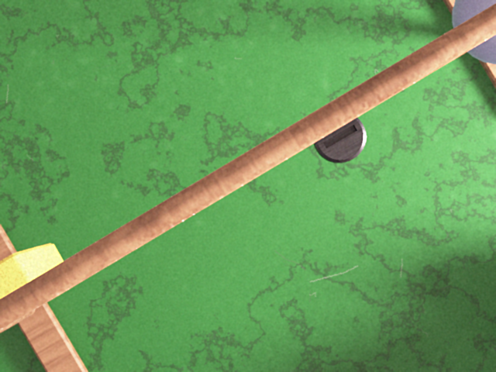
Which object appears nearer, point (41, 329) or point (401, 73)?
point (401, 73)

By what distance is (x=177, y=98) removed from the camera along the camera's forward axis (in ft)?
2.793

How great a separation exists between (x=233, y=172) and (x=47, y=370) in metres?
0.407

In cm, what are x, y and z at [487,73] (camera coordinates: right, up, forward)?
(21.4, 10.1, 84.5)

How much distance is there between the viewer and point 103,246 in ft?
1.673

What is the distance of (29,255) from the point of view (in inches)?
24.80

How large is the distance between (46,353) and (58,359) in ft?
0.040

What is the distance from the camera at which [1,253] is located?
0.839 m

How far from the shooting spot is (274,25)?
33.53 inches

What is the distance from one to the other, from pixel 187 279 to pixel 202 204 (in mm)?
348

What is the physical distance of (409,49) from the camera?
0.851 m

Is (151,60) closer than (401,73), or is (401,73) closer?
(401,73)

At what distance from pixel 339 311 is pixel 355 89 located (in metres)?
0.376

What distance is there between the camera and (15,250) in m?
0.848

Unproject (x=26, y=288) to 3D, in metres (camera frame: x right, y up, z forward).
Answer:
(-0.119, -0.055, 0.511)

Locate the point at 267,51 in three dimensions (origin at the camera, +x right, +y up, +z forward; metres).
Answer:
(0.018, 0.121, 0.852)

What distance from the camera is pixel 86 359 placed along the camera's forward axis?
0.850m

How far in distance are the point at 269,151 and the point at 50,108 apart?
1.292ft

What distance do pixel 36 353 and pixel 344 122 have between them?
444 mm

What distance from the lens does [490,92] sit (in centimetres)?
85.1
